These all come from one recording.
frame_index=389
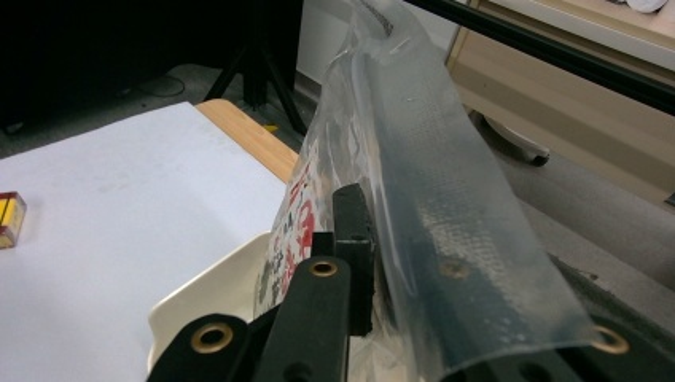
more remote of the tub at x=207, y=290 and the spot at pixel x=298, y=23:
spot at pixel x=298, y=23
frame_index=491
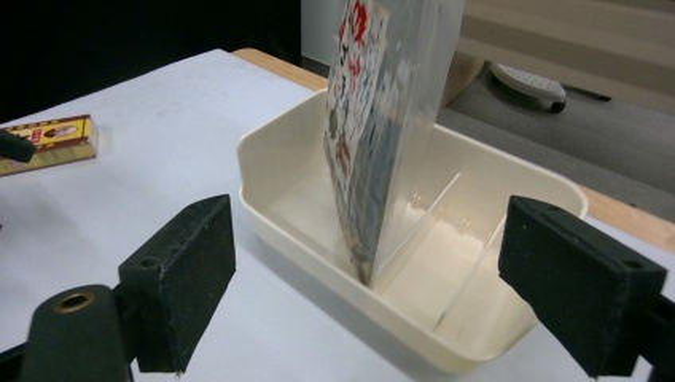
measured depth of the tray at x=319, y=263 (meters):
0.25
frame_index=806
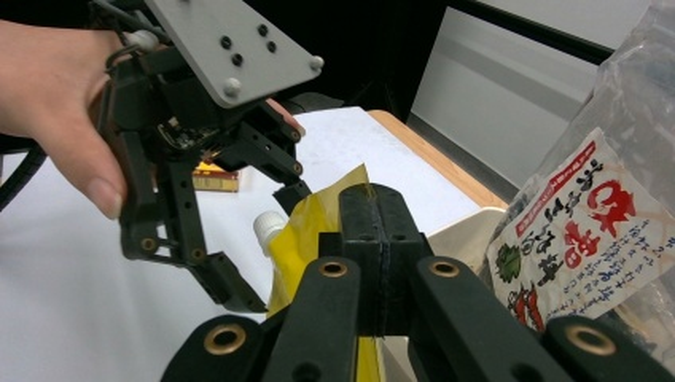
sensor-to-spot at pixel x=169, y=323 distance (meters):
0.28
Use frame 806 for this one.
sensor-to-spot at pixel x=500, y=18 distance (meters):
1.14
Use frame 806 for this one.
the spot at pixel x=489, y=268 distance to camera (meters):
0.27
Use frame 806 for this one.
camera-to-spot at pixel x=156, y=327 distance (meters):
0.28
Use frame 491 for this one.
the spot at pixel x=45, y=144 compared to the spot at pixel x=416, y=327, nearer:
spot at pixel x=416, y=327
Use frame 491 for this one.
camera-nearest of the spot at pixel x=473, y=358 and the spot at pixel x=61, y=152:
spot at pixel x=473, y=358
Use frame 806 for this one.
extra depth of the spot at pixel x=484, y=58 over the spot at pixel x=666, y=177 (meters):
1.25
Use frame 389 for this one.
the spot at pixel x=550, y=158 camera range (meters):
1.69
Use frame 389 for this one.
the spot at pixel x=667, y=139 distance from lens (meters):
0.96
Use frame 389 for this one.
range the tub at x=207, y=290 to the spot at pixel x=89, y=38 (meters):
1.37
